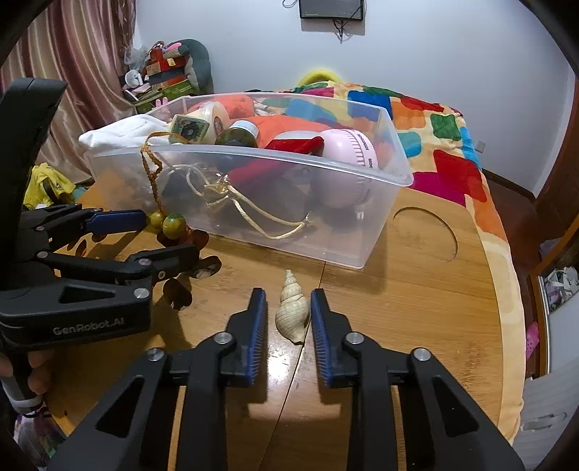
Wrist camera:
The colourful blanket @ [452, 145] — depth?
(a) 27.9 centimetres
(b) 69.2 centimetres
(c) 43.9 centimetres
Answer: c
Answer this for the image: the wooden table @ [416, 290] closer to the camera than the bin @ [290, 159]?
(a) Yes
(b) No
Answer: b
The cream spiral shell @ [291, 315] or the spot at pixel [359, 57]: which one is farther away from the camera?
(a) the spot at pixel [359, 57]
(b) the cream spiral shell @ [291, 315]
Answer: a
